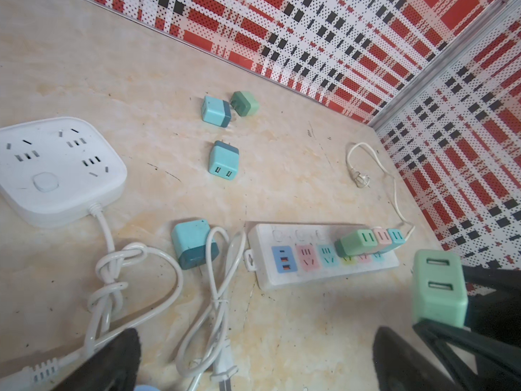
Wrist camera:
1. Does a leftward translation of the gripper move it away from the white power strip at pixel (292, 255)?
yes
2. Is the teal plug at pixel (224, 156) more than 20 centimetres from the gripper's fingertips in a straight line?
yes
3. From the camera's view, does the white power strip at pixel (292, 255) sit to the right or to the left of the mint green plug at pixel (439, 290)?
left
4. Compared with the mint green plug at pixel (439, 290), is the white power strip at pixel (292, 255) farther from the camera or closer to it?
farther
